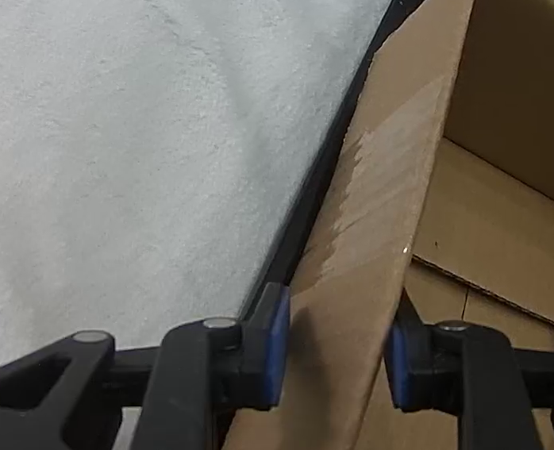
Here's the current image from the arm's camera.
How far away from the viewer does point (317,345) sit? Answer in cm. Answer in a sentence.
It's about 13.9 centimetres away.
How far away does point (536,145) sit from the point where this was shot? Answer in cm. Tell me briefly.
Around 23.8 centimetres.
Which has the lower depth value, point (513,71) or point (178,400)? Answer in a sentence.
Point (178,400) is nearer the lens.
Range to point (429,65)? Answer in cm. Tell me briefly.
Roughly 16.1 centimetres.
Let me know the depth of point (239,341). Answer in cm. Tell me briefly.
11.0 centimetres or so.
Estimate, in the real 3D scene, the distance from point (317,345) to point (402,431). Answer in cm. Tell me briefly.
Estimated: 7.3 centimetres.
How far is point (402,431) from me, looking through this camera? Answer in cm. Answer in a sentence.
It's roughly 19.0 centimetres from the lens.
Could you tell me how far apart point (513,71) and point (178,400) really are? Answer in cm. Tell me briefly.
Close to 18.6 centimetres.
